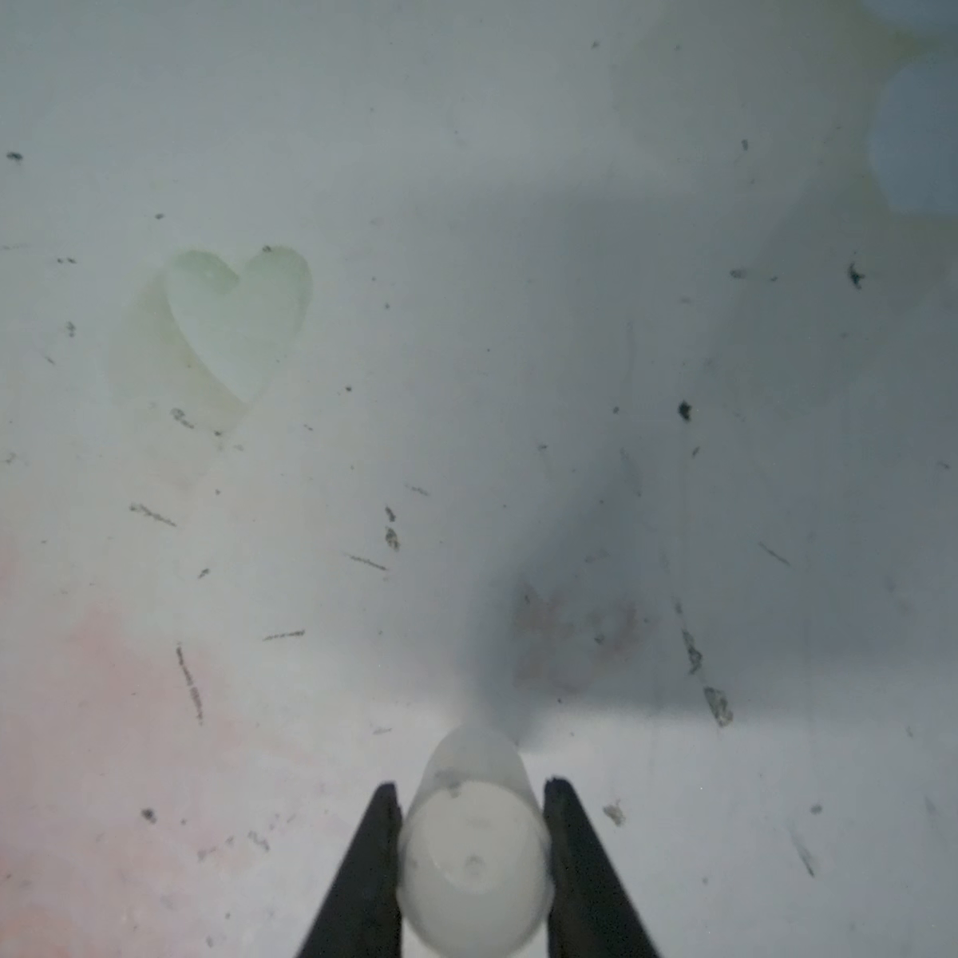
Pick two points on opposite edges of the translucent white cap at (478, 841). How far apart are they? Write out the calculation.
True size ≈ 2.2 cm
Edges: (400, 841), (548, 841)
Apparent size = 548 - 400 = 148 px
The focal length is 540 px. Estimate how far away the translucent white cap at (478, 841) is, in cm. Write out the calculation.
Distance from the camera = focal length * true size / apparent size = 540 * 2.2 / 148 = 8.0 cm
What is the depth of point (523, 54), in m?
0.119
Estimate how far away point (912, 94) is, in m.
0.115
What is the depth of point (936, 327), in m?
0.116
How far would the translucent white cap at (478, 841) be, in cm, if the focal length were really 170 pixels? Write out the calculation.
Distance from the camera = focal length * true size / apparent size = 170 * 2.2 / 148 = 2.5 cm
